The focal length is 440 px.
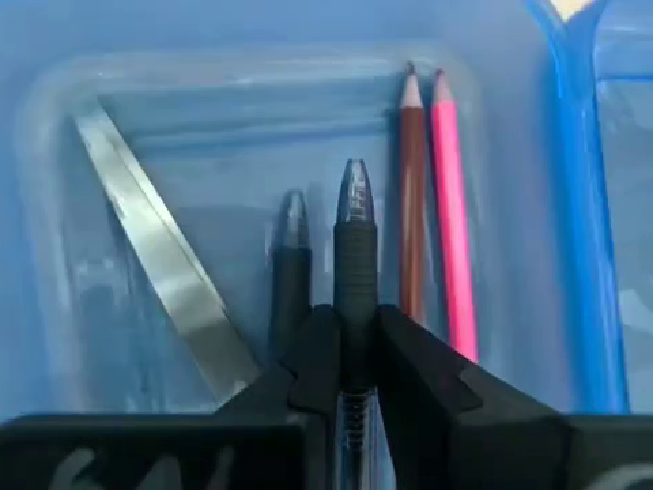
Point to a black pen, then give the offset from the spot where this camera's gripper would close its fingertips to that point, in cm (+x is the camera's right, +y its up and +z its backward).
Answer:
(350, 237), offset (-0.1, 2.1, 0.8)

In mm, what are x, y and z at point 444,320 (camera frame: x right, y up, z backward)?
(36, -23, -135)

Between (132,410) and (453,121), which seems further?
(453,121)

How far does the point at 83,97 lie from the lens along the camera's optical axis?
0.109m

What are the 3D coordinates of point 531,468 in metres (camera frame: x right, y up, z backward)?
(0.019, -0.021, -0.041)

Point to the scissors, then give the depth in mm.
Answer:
(153, 245), 112 mm

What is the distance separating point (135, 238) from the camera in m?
0.111

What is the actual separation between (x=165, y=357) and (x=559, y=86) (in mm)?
148

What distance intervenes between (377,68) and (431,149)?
0.029 meters

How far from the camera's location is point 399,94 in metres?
0.135

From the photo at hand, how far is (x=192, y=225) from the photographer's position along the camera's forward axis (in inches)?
4.64

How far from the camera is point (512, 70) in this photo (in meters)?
0.144

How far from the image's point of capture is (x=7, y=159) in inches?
4.00

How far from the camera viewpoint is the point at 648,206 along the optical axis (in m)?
0.166

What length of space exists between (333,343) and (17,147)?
89 millimetres

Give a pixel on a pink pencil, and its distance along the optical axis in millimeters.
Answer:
(452, 204), 132 millimeters

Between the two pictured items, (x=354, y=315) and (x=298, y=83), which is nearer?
(x=354, y=315)

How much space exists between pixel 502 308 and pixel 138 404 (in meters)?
0.113

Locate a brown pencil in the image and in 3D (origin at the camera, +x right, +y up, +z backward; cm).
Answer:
(414, 204), at (2.5, 1.2, -12.8)

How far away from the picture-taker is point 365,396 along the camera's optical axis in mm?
96

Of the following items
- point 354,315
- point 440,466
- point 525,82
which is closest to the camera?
point 440,466
